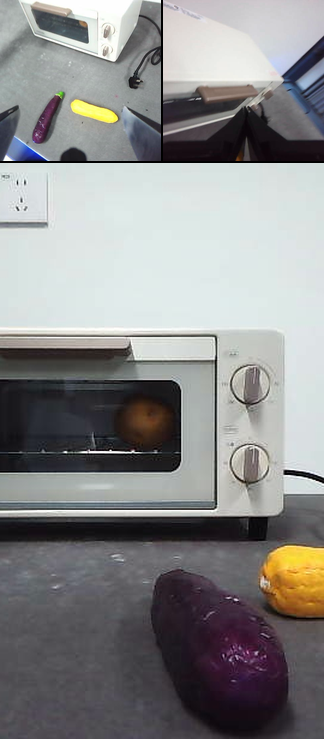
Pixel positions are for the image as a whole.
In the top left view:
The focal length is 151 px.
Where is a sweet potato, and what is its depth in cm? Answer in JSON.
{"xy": [46, 118], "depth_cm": 41.9}
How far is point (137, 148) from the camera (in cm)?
10.7
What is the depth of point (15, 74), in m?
0.57
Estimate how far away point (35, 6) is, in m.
0.46
